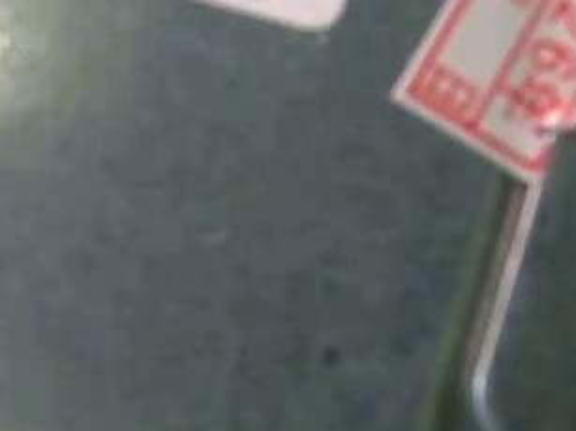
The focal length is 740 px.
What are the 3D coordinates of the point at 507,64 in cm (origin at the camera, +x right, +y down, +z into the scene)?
(0.9, -0.6, 3.0)

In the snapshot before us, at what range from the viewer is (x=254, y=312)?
2.9 cm

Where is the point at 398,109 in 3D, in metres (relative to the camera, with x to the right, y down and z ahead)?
(0.004, -0.004, 0.029)

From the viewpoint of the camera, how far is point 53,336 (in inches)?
1.10

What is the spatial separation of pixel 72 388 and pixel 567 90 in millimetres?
23

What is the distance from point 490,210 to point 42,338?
0.018 meters

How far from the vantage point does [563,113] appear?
0.099ft

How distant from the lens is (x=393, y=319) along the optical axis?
3.0 centimetres

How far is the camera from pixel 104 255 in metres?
0.028

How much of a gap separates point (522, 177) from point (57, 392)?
2.0cm

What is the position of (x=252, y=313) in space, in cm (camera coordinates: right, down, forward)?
(-0.1, 0.4, 2.9)

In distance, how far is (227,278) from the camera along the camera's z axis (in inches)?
1.13

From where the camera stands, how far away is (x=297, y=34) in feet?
0.094

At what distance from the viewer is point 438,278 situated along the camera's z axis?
0.030m

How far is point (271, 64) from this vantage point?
0.029 meters

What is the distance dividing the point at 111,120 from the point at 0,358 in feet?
0.033

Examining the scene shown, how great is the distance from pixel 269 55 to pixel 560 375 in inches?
0.67

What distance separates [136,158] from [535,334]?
0.017 m
